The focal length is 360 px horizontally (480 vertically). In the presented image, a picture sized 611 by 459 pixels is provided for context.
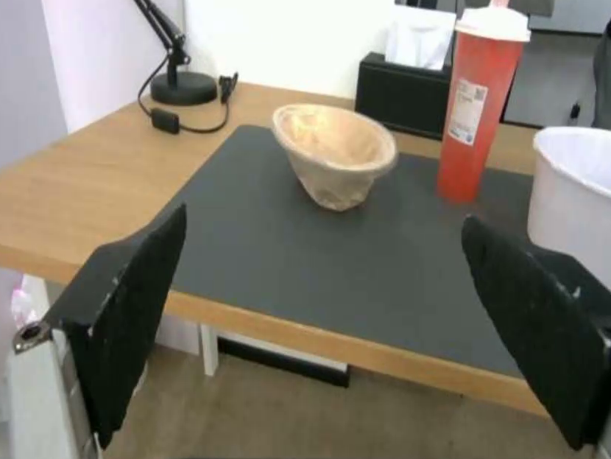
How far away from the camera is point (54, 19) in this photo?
949 millimetres

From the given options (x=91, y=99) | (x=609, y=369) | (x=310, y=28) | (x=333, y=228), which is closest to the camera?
(x=609, y=369)

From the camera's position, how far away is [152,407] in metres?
1.134

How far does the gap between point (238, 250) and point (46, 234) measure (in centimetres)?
21.3

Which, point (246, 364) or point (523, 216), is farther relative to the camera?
point (246, 364)

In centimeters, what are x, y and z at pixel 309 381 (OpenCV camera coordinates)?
(1.5, 40.2, 126.5)

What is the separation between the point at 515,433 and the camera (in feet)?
3.925

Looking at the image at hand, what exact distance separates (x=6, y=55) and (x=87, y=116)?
0.214 meters

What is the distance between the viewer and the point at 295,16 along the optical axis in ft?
2.839

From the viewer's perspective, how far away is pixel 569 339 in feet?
0.254

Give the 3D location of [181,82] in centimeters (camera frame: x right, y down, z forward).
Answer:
(-27.7, -24.7, 78.8)

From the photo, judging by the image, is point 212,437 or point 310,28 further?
point 212,437

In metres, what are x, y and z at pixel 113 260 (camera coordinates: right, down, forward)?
(-0.050, 0.006, 0.092)

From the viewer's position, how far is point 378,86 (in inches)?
28.02

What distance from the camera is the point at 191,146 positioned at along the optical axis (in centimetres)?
58.9

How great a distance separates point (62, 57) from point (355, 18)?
81.9 cm

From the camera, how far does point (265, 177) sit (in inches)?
20.34

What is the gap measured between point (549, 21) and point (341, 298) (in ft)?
9.830

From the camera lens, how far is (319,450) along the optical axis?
3.586 feet

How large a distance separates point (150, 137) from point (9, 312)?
24.80 inches

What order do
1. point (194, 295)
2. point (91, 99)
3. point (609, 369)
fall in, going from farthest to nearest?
point (91, 99) > point (194, 295) > point (609, 369)

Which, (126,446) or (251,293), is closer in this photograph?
(251,293)

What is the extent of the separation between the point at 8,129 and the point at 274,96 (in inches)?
27.07
